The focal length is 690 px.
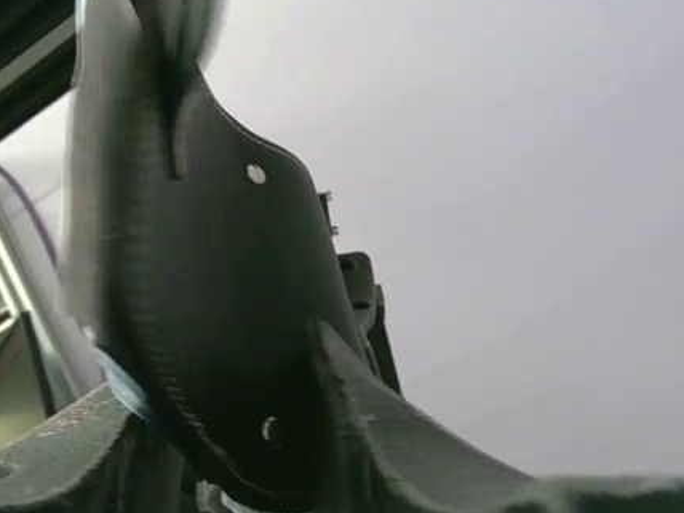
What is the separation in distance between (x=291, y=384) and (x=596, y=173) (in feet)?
1.908

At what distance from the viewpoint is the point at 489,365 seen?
0.655 metres

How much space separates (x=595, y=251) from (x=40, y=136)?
0.602 m

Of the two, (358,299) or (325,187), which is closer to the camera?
(358,299)

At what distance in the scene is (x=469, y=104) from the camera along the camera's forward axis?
67.8 centimetres

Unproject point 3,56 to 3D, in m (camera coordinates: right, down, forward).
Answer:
(-1.131, -0.669, 2.181)

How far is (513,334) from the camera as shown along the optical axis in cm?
65.4

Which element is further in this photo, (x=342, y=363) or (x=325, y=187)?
(x=325, y=187)

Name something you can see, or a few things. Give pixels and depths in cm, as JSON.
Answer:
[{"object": "black cover", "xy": [227, 283], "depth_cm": 12.6}]

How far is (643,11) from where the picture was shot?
65.9 centimetres

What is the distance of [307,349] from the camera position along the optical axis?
0.469 ft

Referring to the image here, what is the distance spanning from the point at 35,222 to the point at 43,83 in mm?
1928

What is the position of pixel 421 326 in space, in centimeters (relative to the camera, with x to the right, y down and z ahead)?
(7.2, 6.6, 66.8)

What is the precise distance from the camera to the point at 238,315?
12.6cm

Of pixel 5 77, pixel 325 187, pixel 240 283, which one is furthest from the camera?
pixel 5 77

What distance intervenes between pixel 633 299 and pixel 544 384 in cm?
10.8

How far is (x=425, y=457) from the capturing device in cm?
8.5

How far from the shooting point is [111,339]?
98 mm
